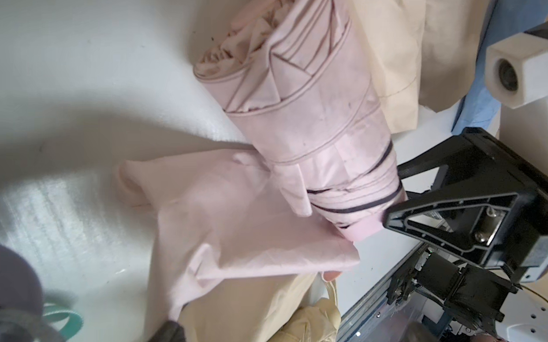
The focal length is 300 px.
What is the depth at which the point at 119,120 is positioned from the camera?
11.6 cm

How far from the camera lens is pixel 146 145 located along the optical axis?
126 millimetres

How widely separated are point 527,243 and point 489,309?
1.087ft

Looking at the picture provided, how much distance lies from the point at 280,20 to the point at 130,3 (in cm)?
5.1

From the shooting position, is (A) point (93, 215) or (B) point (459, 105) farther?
(B) point (459, 105)

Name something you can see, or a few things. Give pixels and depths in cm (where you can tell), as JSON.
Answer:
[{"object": "pink umbrella", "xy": [312, 103], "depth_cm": 11.0}, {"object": "limp sleeve", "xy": [238, 226]}]

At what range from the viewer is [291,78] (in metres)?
0.102

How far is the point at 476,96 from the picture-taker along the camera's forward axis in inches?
13.45

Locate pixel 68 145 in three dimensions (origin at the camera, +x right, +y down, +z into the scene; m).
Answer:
(-0.071, -0.008, 0.109)

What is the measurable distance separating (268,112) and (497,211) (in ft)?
0.582

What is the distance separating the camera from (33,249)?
11.6 cm

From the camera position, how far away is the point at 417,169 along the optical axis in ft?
0.750

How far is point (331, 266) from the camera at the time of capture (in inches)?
6.03

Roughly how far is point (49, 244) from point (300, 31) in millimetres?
119

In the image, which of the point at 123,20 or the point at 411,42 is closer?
the point at 123,20

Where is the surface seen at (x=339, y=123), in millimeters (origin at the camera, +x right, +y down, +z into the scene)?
(27, -18, 118)

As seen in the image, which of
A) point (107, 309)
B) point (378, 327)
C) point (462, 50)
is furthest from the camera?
point (378, 327)

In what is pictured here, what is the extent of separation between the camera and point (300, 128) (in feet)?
0.373
